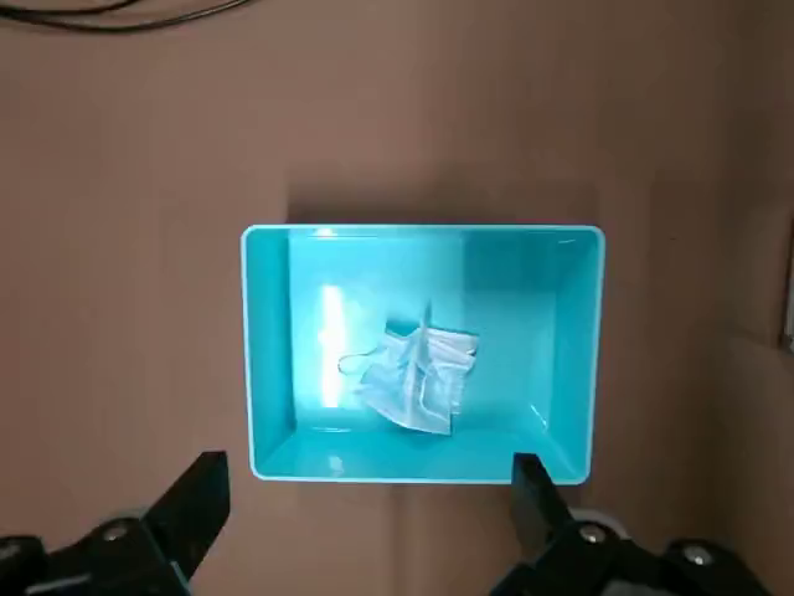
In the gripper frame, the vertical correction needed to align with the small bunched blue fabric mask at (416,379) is 0.067 m down.
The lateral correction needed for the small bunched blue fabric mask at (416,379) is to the right.
